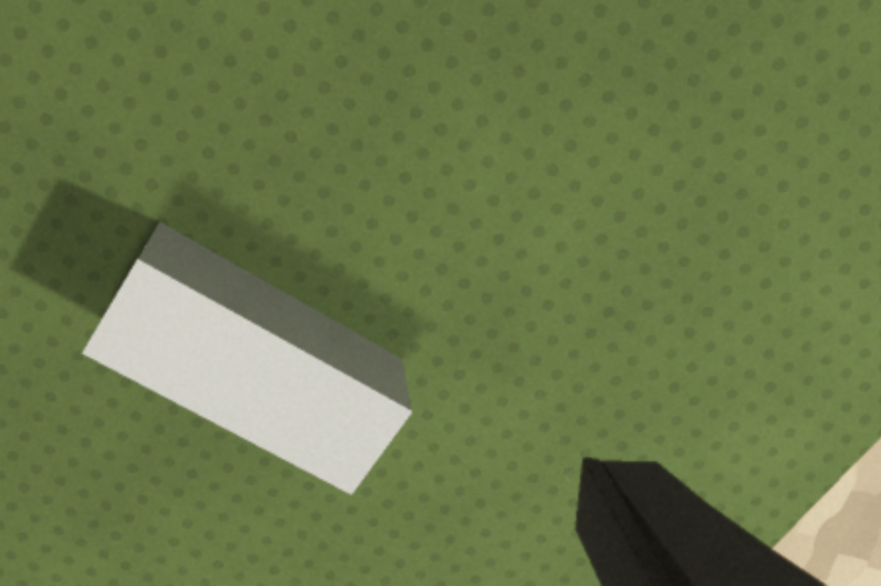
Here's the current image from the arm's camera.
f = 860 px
> Does point (66, 559) appear on the left or right relative to the tool tip? Reply in plain English.
Compared with the jaws, point (66, 559) is off to the left.
> Is the gripper going to be short of the block even after moving 5 centimetres in the direction it points?
Yes
> Is my end effector aligned on the block inside 2 centimetres?
No
> image from the wrist: is it up or down to get on point (66, 559)
Reply in plain English.
Seen from the hand camera, aiming at point (66, 559) calls for a shift down.
